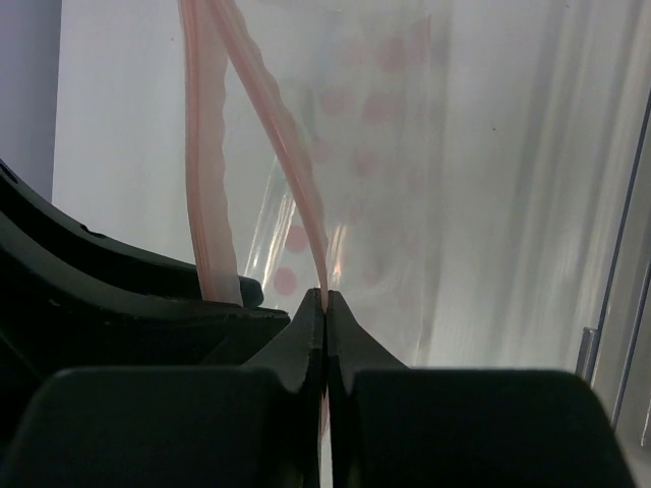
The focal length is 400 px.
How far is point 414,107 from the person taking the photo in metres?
0.291

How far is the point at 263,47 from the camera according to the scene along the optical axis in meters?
0.356

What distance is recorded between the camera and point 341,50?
319 millimetres

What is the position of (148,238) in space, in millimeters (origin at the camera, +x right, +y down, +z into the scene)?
(-204, -11, 445)

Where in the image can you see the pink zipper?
(279, 153)

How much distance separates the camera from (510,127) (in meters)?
0.260

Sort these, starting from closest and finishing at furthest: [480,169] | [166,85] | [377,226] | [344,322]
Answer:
[344,322], [480,169], [377,226], [166,85]

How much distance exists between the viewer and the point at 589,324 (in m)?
0.242

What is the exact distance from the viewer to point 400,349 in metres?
0.303

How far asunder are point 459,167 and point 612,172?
0.090 metres

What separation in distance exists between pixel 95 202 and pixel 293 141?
30.5 centimetres

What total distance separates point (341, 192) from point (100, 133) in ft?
1.141

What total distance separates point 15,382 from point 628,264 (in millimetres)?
287

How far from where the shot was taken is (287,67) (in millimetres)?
344

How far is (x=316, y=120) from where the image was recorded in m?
0.331

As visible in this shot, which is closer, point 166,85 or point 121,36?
point 166,85

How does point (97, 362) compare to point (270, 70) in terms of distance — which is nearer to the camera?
point (97, 362)

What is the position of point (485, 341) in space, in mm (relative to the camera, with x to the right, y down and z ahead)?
(107, 64, 272)
